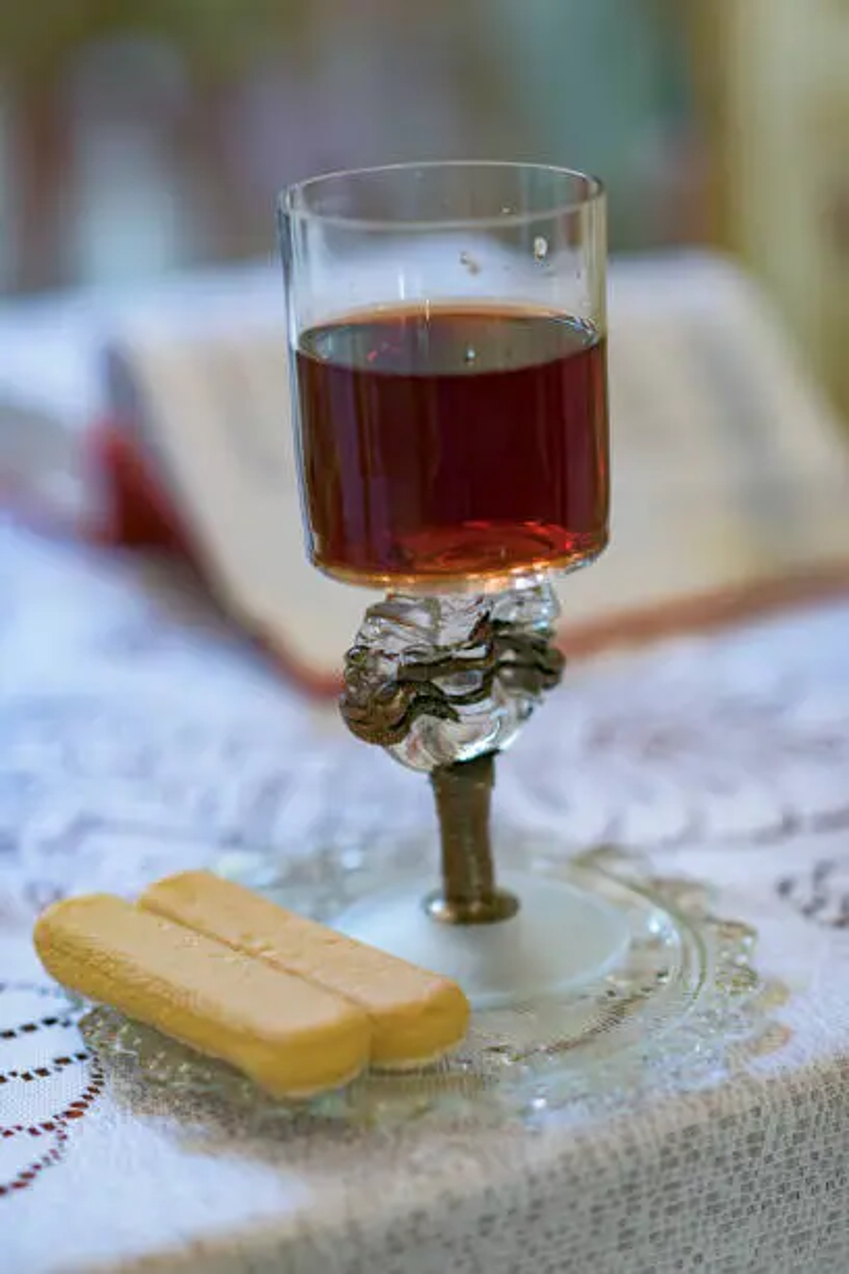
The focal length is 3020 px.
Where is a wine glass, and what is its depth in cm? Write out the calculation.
Location: (454, 513)
Opposite edges: (435, 163), (485, 1006)
Apparent size = √((485 - 435)² + (1006 - 163)²) = 844 px
Physical size ≈ 17.1 cm
Depth = focal length · physical size / apparent size = 3020 · 17.1 / 844 = 61.2 cm
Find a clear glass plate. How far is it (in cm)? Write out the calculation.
Location: (525, 1039)
Opposite edges: (100, 1058), (756, 977)
Apparent size = √((756 - 100)² + (1058 - 977)²) = 661 px
Physical size ≈ 12.9 cm
Depth = focal length · physical size / apparent size = 3020 · 12.9 / 661 = 58.9 cm
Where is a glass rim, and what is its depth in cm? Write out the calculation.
Location: (440, 223)
Opposite edges: (277, 202), (602, 190)
Apparent size = √((602 - 277)² + (202 - 190)²) = 325 px
Physical size ≈ 6.6 cm
Depth = focal length · physical size / apparent size = 3020 · 6.6 / 325 = 61.3 cm
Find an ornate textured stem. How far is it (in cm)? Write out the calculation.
Location: (454, 712)
Opposite edges: (450, 596), (458, 921)
Apparent size = √((458 - 450)² + (921 - 596)²) = 325 px
Physical size ≈ 6.7 cm
Depth = focal length · physical size / apparent size = 3020 · 6.7 / 325 = 62.3 cm
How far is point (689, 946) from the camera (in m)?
0.629
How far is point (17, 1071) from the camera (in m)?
0.593
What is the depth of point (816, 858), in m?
0.691
